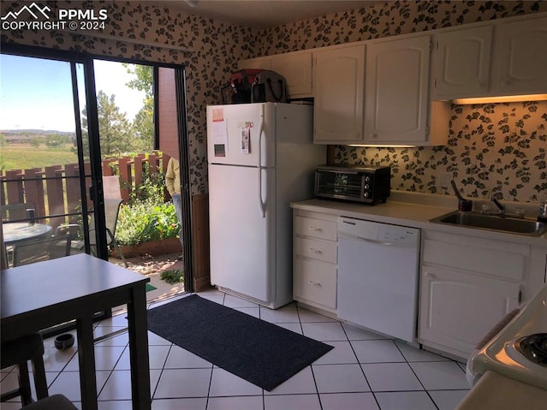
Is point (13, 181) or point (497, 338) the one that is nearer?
point (497, 338)

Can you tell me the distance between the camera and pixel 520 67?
242 centimetres

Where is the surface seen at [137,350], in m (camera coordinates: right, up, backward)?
(-0.64, -0.69, -1.99)

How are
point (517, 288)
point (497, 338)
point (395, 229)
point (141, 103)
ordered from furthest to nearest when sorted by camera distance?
point (141, 103) → point (395, 229) → point (517, 288) → point (497, 338)

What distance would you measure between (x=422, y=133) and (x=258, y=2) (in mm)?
1580

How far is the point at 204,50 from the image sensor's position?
3.71 m

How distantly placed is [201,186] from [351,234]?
1532mm

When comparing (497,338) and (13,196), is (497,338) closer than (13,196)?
Yes

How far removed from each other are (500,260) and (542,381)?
1.66 metres

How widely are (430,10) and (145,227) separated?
3.65m

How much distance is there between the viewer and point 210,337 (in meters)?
3.00

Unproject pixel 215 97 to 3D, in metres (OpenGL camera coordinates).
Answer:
(-0.53, 0.99, -3.86)

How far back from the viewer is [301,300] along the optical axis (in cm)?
344

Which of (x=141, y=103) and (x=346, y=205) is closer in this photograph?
(x=346, y=205)

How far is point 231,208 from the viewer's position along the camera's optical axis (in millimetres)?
3567

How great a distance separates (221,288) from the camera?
12.7 feet

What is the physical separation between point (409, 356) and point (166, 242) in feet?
10.7

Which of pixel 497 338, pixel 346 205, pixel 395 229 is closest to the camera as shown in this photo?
pixel 497 338

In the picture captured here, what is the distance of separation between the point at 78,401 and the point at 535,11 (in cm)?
355

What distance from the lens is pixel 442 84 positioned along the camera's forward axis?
2.74 metres

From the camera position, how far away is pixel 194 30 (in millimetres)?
3610

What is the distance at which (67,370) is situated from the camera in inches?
102

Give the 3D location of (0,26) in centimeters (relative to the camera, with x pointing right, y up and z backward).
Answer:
(-169, 111, -261)
